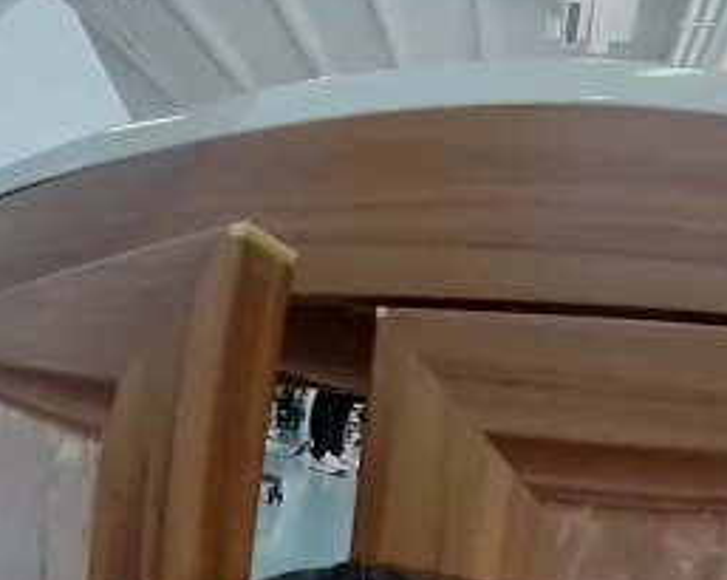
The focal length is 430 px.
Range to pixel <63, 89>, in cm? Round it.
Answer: 355
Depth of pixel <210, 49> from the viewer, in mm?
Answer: 6984
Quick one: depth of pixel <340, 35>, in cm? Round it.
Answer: 672
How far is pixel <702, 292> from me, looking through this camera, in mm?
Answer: 114
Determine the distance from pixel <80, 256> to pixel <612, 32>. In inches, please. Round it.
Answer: 258
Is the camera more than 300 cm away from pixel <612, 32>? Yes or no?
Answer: yes
